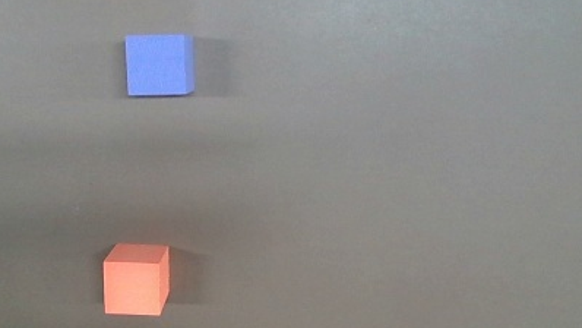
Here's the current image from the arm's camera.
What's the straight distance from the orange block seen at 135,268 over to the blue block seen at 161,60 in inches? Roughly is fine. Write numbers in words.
Nine inches
